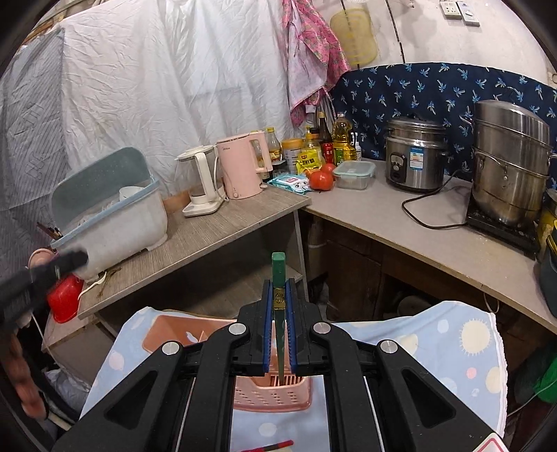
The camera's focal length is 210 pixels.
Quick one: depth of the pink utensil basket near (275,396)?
20.2cm
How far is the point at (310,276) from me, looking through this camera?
101.6cm
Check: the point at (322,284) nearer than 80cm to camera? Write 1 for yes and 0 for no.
0
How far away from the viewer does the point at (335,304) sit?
106.5cm
